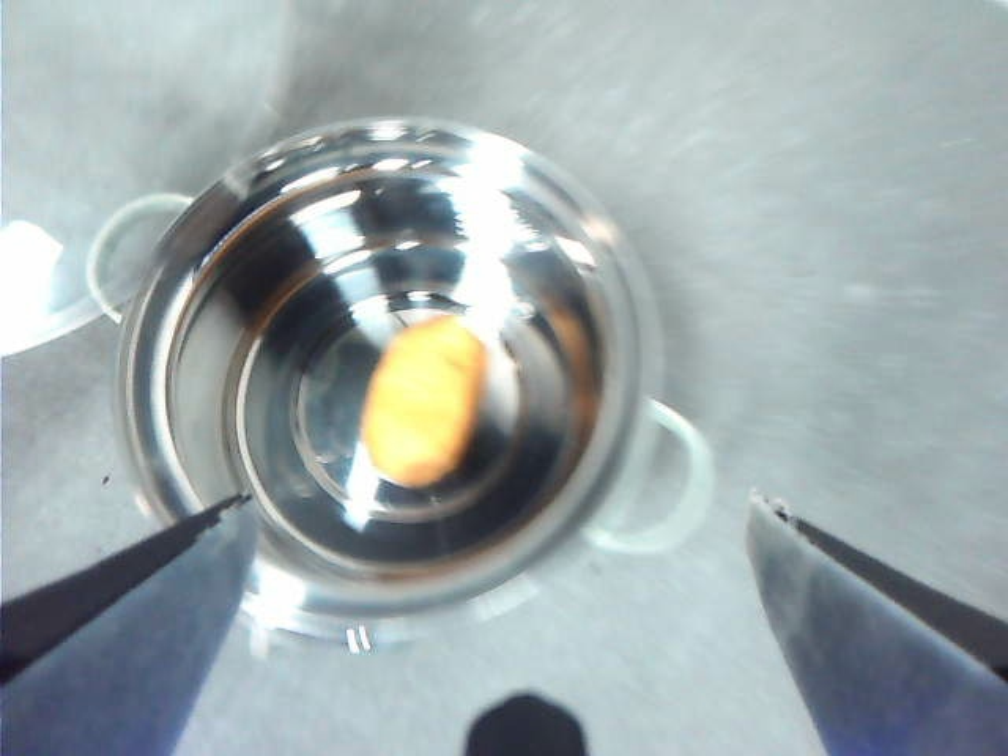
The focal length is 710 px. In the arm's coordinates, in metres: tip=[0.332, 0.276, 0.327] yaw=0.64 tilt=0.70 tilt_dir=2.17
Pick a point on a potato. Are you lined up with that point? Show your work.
Potato: pixel (427, 399)
Going straight down, the gripper lands at: (496, 570)
Gap right in the image ≈ -0.034 m
Gap up in the image ≈ 0.079 m
Image right, in the arm's axes = (cos(yaw), sin(yaw)) = (cos(0.64), sin(0.64)) = (0.802, 0.597)
Image up, in the arm's axes = (-sin(yaw), cos(yaw)) = (-0.597, 0.802)
Move = gap right × image right + gap up × image up = -0.034 × (0.802, 0.597) + 0.079 × (-0.597, 0.802) = (-0.074, 0.043) m
Target = tip + move = (0.332, 0.276) + (-0.074, 0.043) = (0.258, 0.319) m
Length of the move = √((-0.074)² + 0.043²) = 0.086 m
Lined up (within 0.02 m)? 0.086 ≥ 0.02, so no
